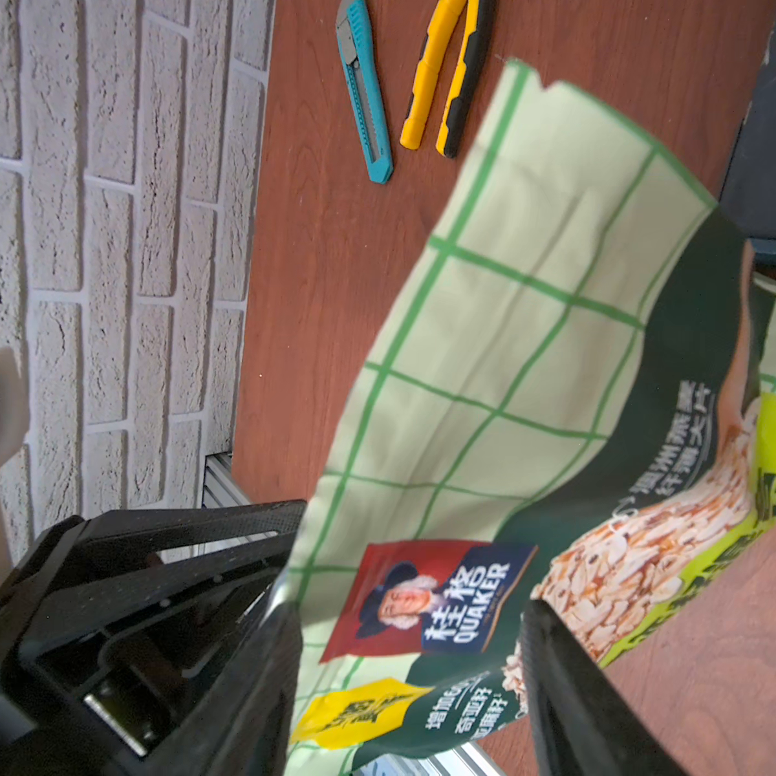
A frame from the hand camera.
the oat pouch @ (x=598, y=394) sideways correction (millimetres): 36 to the right
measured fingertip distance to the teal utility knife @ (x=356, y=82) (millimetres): 409
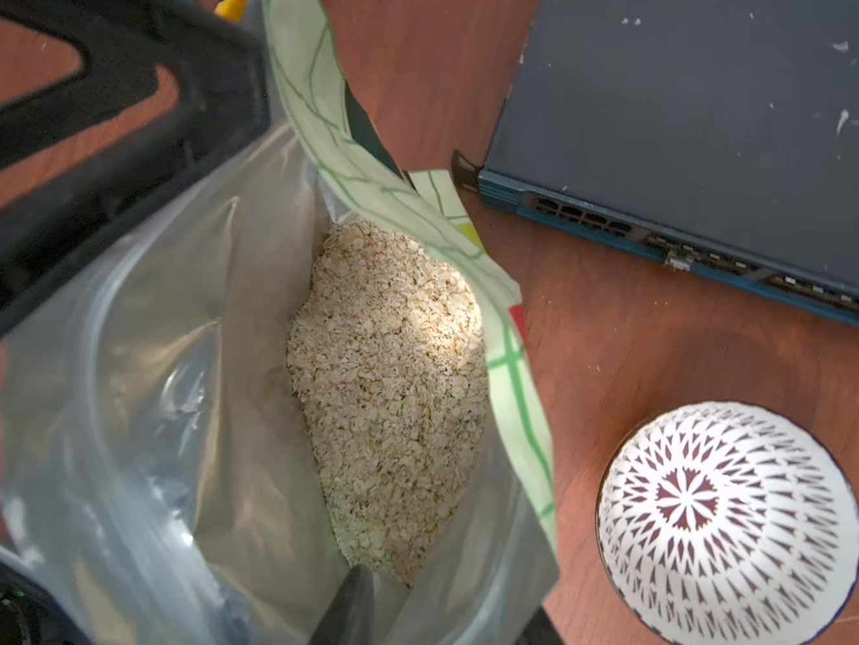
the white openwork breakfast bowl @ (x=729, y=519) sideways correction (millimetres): 161 to the right
